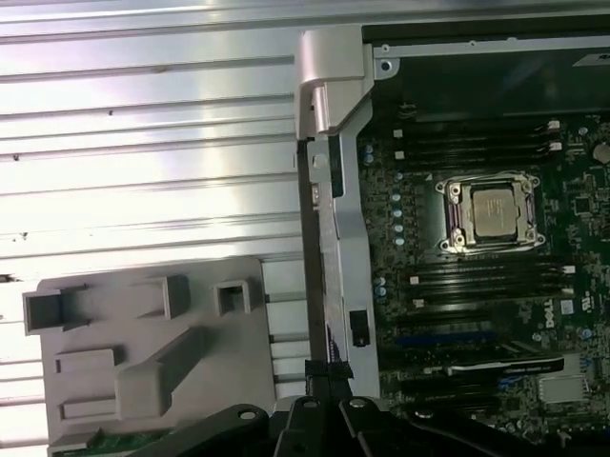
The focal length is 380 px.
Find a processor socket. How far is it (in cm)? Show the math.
Position in the image: (490, 214)
Edges: (446, 217), (534, 209)
Size in the image = √((534 − 446)² + (217 − 209)²) = 88 px
Actual size ≈ 8.5 cm
Distance from the camera = focal length × actual size ÷ size in the image = 380 × 8.5 ÷ 88 = 36.7 cm
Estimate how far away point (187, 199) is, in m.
0.374
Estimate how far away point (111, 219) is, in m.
0.372
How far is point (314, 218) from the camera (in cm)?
35.2
